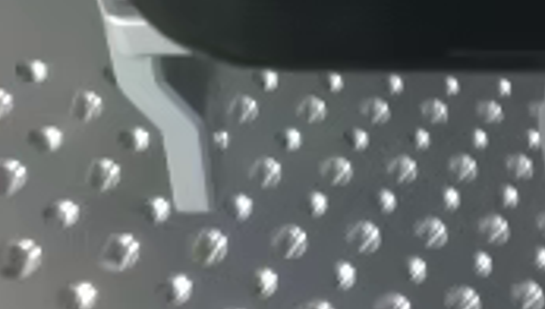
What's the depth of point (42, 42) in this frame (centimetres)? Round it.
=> 23 centimetres
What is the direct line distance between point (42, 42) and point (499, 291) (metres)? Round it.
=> 0.12 metres
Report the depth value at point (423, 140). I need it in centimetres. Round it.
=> 26 centimetres
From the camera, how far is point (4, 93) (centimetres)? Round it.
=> 22 centimetres
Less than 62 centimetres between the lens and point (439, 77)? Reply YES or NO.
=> YES
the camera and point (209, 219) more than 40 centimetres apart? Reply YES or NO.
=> NO
